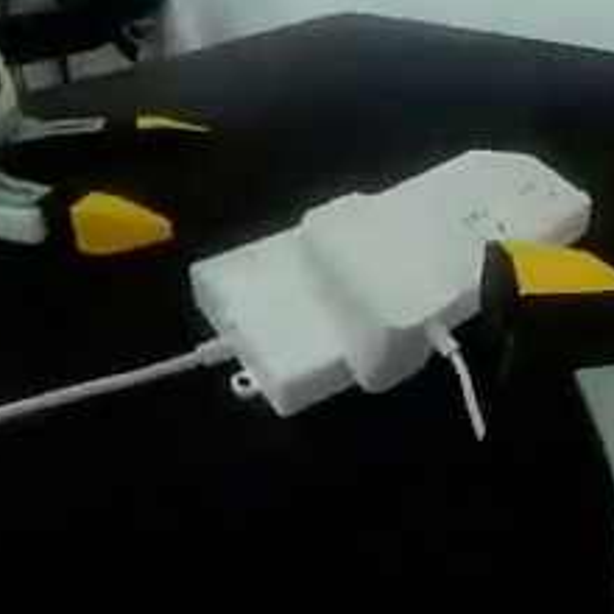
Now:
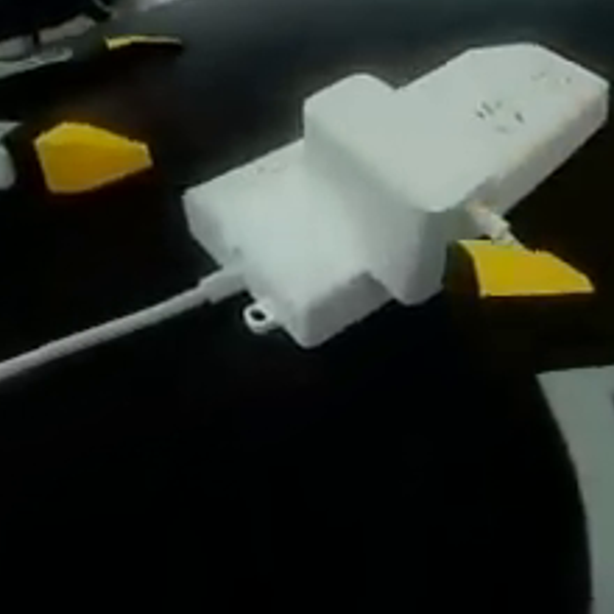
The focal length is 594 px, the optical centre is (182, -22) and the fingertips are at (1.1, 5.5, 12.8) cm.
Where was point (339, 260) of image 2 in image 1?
[318, 343]
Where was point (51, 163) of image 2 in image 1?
[82, 227]
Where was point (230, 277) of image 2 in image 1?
[223, 346]
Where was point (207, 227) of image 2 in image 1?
[211, 300]
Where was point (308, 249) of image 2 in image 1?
[293, 331]
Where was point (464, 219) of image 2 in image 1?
[422, 335]
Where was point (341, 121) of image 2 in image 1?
[328, 235]
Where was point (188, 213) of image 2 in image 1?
[194, 285]
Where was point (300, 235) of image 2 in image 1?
[287, 319]
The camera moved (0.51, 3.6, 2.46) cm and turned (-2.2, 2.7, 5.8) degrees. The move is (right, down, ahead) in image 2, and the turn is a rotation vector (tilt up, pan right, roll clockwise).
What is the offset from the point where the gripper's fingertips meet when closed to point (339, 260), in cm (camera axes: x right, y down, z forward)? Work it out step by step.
Same point in image 1: (318, 343)
Lens distortion: too large to triangulate
Depth ~ 18.3 cm
Right of the camera ~ 5.4 cm
Down from the camera ~ 9.7 cm
Offset = (right, down, depth) - fingertips = (5.4, 9.7, 18.3) - (1.1, 5.5, 12.8) = (4.3, 4.2, 5.5) cm
If I closed now, would that point be between the fingertips? no
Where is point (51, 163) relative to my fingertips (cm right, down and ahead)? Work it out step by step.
Same point in image 1: (82, 227)
Lens distortion: too large to triangulate
Depth ~ 23.3 cm
Right of the camera ~ -5.4 cm
Down from the camera ~ 7.6 cm
Offset = (right, down, depth) - fingertips = (-5.4, 7.6, 23.3) - (1.1, 5.5, 12.8) = (-6.5, 2.1, 10.5) cm
If I closed now, would that point be between the fingertips? no
